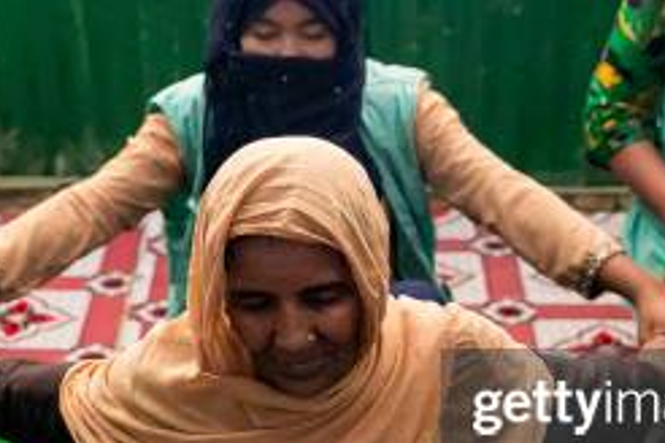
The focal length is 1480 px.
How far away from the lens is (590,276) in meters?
2.37

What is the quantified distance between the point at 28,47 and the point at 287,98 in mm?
2080

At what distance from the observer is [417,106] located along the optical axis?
8.85ft

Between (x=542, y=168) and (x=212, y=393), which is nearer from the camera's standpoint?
(x=212, y=393)

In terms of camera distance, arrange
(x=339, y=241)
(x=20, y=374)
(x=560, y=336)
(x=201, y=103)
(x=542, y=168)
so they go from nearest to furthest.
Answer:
(x=339, y=241)
(x=20, y=374)
(x=201, y=103)
(x=560, y=336)
(x=542, y=168)

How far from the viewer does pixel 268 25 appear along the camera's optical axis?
2.50 m

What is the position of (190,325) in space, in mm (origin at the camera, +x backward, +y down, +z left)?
(-1858, 132, 179)

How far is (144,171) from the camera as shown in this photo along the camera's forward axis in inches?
104

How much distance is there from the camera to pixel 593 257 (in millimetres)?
2357

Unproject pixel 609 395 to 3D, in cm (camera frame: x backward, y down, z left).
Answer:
(-227, 27, -42)

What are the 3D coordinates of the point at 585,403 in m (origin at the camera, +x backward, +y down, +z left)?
(-2.21, 0.27, -0.38)

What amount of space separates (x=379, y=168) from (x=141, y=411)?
0.90 metres

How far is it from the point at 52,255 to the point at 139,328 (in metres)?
1.36

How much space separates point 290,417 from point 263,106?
83cm

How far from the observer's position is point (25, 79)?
4453 millimetres

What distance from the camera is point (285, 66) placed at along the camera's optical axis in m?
2.50

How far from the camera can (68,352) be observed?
3658mm

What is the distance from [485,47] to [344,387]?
269 cm

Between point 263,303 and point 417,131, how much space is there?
3.33 feet

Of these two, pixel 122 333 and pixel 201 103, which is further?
pixel 122 333

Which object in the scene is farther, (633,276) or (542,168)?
(542,168)

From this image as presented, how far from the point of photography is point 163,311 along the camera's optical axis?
12.6 feet

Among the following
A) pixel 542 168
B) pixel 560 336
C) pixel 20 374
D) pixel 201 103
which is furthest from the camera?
pixel 542 168
